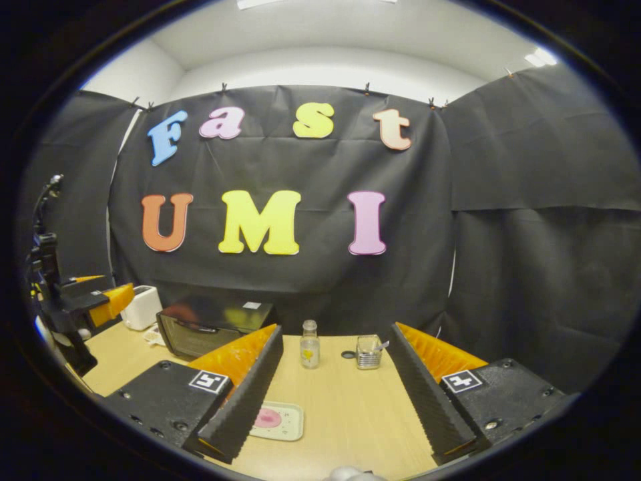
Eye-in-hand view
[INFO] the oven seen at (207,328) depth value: 48 centimeters
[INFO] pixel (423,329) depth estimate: 91 centimeters
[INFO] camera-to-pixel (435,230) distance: 91 centimeters
